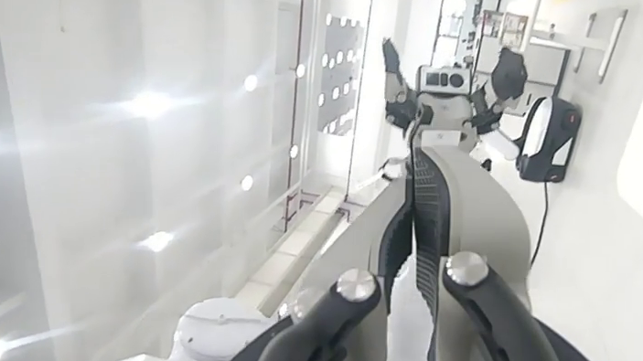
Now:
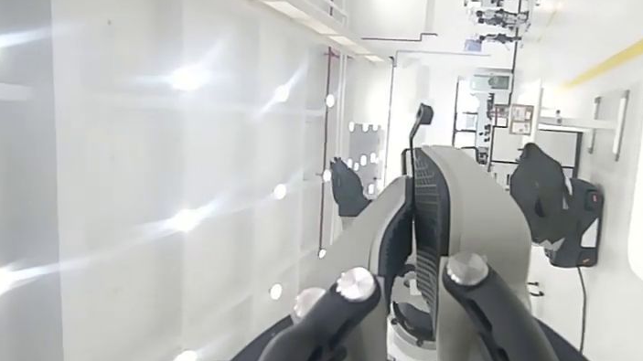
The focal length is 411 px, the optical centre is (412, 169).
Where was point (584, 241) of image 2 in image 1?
[555, 159]
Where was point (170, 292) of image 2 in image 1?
[138, 177]
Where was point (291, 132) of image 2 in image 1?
[263, 19]
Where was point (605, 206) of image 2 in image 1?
[581, 126]
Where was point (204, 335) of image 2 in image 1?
[177, 219]
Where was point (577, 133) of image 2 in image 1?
[565, 51]
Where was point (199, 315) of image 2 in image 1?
[170, 201]
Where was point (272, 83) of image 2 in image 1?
out of view
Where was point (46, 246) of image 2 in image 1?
out of view
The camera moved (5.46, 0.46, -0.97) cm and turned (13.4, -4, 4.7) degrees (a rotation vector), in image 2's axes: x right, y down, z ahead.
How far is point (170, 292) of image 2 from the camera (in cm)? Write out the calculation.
In image 1: (138, 177)
Lens distortion: small
With the camera's turn undone = (138, 177) rotated by (-13.4, 4, -4.7) degrees = (174, 294)
Parallax in x = 174 - 170 = 4 px, too small to triangulate
Estimated depth ~ 507.2 cm
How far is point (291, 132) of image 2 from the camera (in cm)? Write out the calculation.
In image 1: (263, 19)
Lens distortion: small
With the camera's turn undone = (263, 19) rotated by (-13.4, 4, -4.7) degrees = (294, 134)
Parallax in x = 294 - 291 = 3 px, too small to triangulate
Estimated depth ~ 712.9 cm
